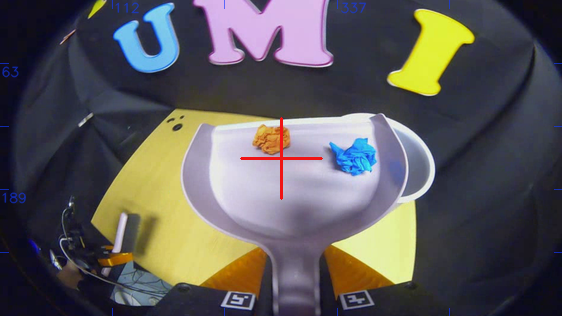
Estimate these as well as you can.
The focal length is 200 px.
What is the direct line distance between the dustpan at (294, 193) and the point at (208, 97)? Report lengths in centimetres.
Close to 67.7 centimetres.

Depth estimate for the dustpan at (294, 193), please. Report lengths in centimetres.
16.3 centimetres from the camera.

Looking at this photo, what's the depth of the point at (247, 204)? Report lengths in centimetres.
About 16.3 centimetres.

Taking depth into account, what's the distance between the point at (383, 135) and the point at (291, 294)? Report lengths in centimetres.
About 16.8 centimetres.

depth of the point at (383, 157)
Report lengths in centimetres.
It's about 15.9 centimetres away.

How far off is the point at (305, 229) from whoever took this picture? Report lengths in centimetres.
Maybe 14.6 centimetres.

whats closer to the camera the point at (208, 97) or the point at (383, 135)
The point at (383, 135) is closest.

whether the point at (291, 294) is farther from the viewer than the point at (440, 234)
No.

